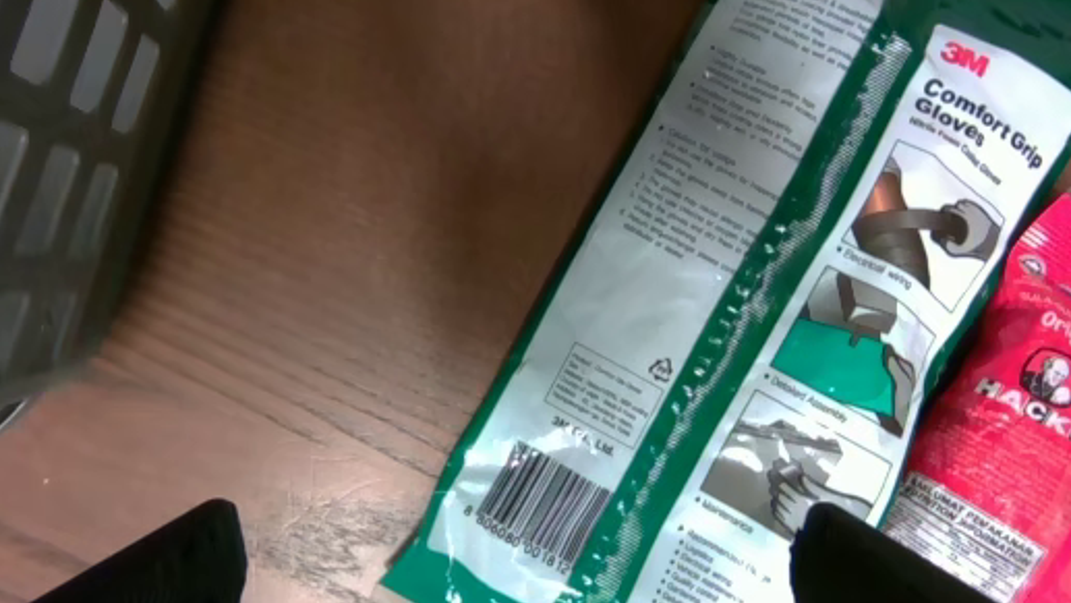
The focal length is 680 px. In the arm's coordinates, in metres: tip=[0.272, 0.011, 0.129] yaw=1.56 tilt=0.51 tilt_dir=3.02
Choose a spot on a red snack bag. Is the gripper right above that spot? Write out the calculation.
Red snack bag: at (1032, 508)
Where the gripper would land: (484, 419)
Error right in the image ~ 0.172 m
Error up in the image ~ -0.024 m
Image right, in the arm's axes = (cos(yaw), sin(yaw)) = (cos(1.56), sin(1.56)) = (0.011, 1.000)
Image up, in the arm's axes = (-sin(yaw), cos(yaw)) = (-1.000, 0.011)
Move = error right * image right + error up * image up = 0.172 * (0.011, 1.000) + (-0.024) * (-1.000, 0.011) = (0.026, 0.172) m
New position = tip + move = (0.272, 0.011) + (0.026, 0.172) = (0.298, 0.183) m
Distance to move = sqrt(0.026**2 + 0.172**2) = 0.174 m
Lined up (within 0.02 m)? 0.174 >= 0.02, so no
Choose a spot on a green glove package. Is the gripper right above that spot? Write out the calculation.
Green glove package: at (893, 73)
Where the gripper would land: (484, 419)
Error right in the image ~ 0.136 m
Error up in the image ~ 0.118 m
Image right, in the arm's axes = (cos(yaw), sin(yaw)) = (cos(1.56), sin(1.56)) = (0.011, 1.000)
Image up, in the arm's axes = (-sin(yaw), cos(yaw)) = (-1.000, 0.011)
Move = error right * image right + error up * image up = 0.136 * (0.011, 1.000) + 0.118 * (-1.000, 0.011) = (-0.117, 0.137) m
New position = tip + move = (0.272, 0.011) + (-0.117, 0.137) = (0.155, 0.148) m
Distance to move = sqrt((-0.117)**2 + 0.137**2) = 0.180 m
Lined up (within 0.02 m)? 0.180 >= 0.02, so no
